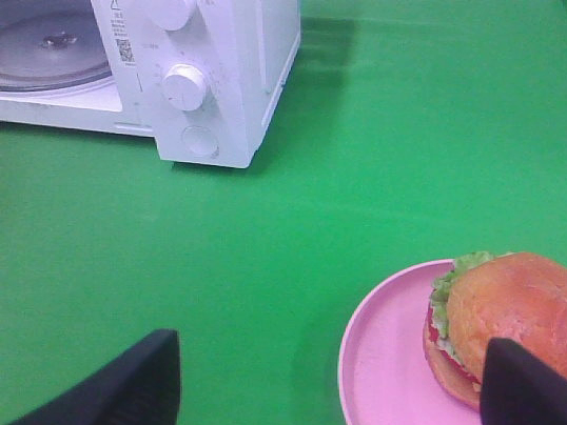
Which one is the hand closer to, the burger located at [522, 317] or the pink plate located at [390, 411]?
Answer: The nearer one: the burger.
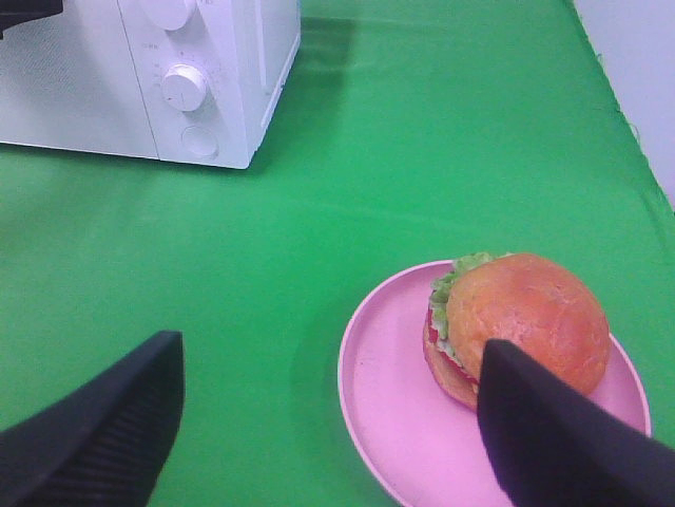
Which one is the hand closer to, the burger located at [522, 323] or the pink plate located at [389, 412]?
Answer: The nearer one: the burger.
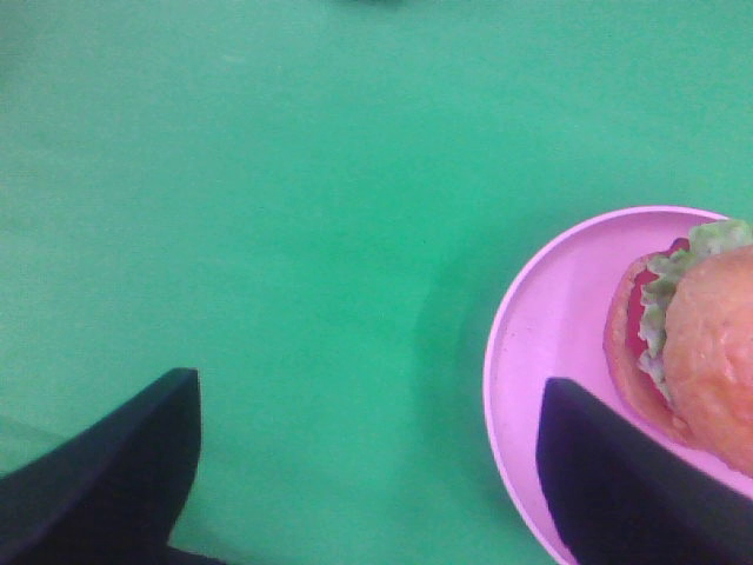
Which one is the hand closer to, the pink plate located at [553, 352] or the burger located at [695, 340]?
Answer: The nearer one: the burger.
